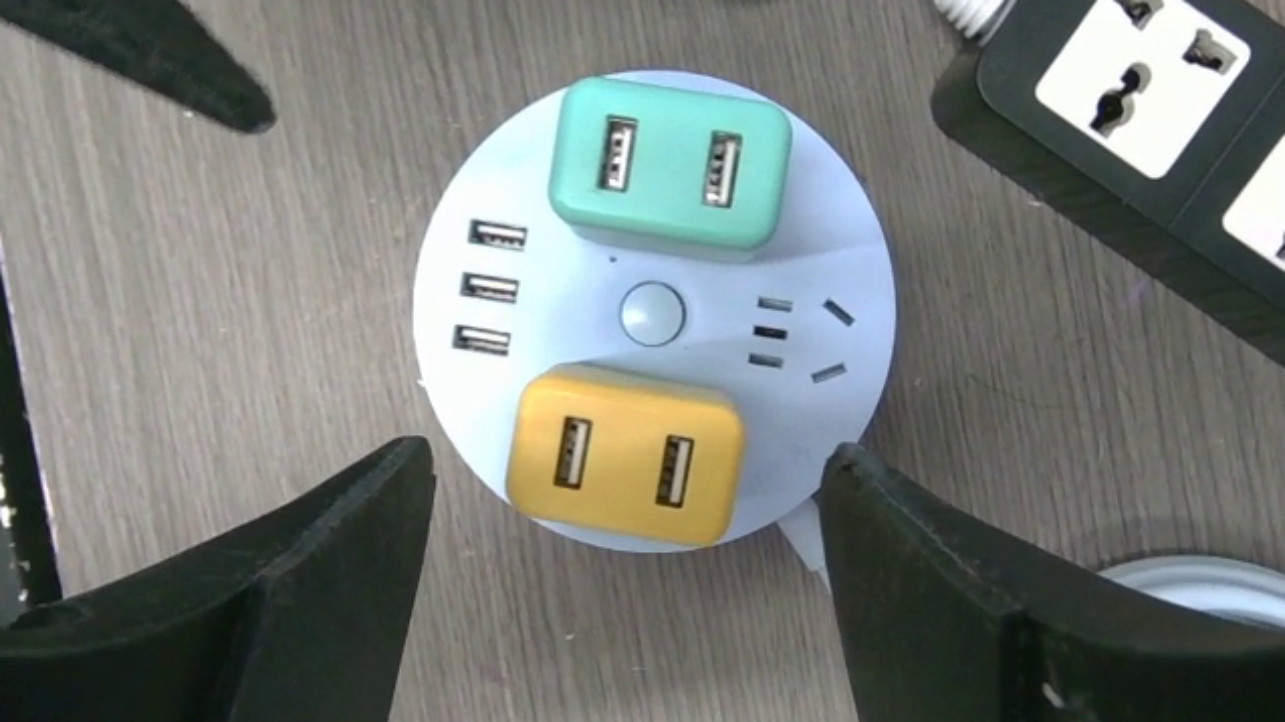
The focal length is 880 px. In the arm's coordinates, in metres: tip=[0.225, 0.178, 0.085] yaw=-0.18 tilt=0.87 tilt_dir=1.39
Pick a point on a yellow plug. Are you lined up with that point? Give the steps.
Yellow plug: pixel (626, 442)
Spot straight below the gripper: (619, 458)
Error right in the picture ≈ 0.002 m
Error up in the picture ≈ 0.002 m
Picture right, in the arm's axes = (cos(yaw), sin(yaw)) = (cos(-0.18), sin(-0.18)) = (0.984, -0.179)
Picture up, in the arm's axes = (-sin(yaw), cos(yaw)) = (0.179, 0.984)
Move = error right × picture right + error up × picture up = 0.002 × (0.984, -0.179) + 0.002 × (0.179, 0.984) = (0.002, 0.002) m
New position = tip + move = (0.225, 0.178) + (0.002, 0.002) = (0.227, 0.180) m
Distance to move = √(0.002² + 0.002²) = 0.003 m
Lined up (within 0.02 m)? 0.003 < 0.02, so yes
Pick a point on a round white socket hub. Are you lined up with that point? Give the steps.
Round white socket hub: pixel (769, 327)
Spot straight below the gripper: (619, 458)
Error right in the picture ≈ 0.032 m
Error up in the picture ≈ 0.023 m
Picture right, in the arm's axes = (cos(yaw), sin(yaw)) = (cos(-0.18), sin(-0.18)) = (0.984, -0.179)
Picture up, in the arm's axes = (-sin(yaw), cos(yaw)) = (0.179, 0.984)
Move = error right × picture right + error up × picture up = 0.032 × (0.984, -0.179) + 0.023 × (0.179, 0.984) = (0.036, 0.017) m
New position = tip + move = (0.225, 0.178) + (0.036, 0.017) = (0.261, 0.195) m
Distance to move = √(0.036² + 0.017²) = 0.040 m
Lined up (within 0.02 m)? 0.040 ≥ 0.02, so no
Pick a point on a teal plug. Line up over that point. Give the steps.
Teal plug: pixel (668, 156)
Spot straight below the gripper: (619, 458)
Error right in the picture ≈ 0.009 m
Error up in the picture ≈ 0.051 m
Picture right, in the arm's axes = (cos(yaw), sin(yaw)) = (cos(-0.18), sin(-0.18)) = (0.984, -0.179)
Picture up, in the arm's axes = (-sin(yaw), cos(yaw)) = (0.179, 0.984)
Move = error right × picture right + error up × picture up = 0.009 × (0.984, -0.179) + 0.051 × (0.179, 0.984) = (0.018, 0.049) m
New position = tip + move = (0.225, 0.178) + (0.018, 0.049) = (0.243, 0.227) m
Distance to move = √(0.018² + 0.049²) = 0.052 m
Lined up before moving (within 0.02 m)? 0.052 ≥ 0.02, so no
